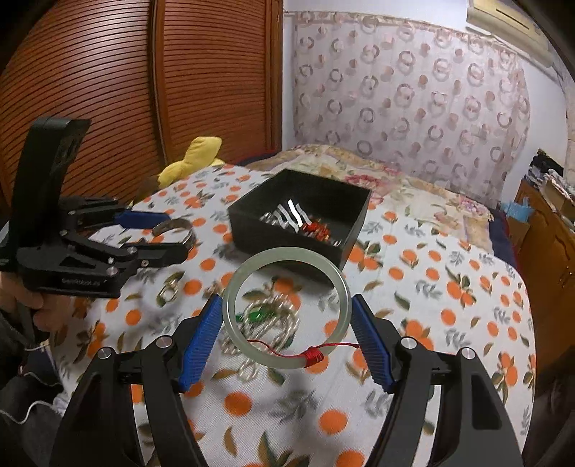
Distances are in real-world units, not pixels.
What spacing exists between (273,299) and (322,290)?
5.1 cm

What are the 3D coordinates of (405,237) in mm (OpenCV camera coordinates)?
(170, -7, 282)

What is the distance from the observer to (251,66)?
920 millimetres

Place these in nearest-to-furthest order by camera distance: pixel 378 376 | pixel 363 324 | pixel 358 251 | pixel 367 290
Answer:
pixel 378 376 < pixel 363 324 < pixel 367 290 < pixel 358 251

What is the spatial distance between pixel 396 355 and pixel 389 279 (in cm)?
17.3

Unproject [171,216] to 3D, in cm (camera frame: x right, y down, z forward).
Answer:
(-18.4, -4.2, 32.2)

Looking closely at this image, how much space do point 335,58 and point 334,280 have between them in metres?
2.254

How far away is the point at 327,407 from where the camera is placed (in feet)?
0.428

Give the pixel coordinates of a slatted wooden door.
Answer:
(108, 72)

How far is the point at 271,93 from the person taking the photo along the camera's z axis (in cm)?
112.3

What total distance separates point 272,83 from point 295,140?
1.184 metres

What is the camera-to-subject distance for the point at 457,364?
57 millimetres

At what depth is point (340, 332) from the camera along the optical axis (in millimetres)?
107

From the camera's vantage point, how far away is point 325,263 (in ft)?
0.418

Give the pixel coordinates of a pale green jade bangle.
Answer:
(248,266)

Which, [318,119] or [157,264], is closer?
[157,264]

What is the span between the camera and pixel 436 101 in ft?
4.124

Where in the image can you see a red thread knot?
[313,356]

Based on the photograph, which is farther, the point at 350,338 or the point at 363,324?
the point at 350,338

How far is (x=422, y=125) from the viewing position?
146.0 cm
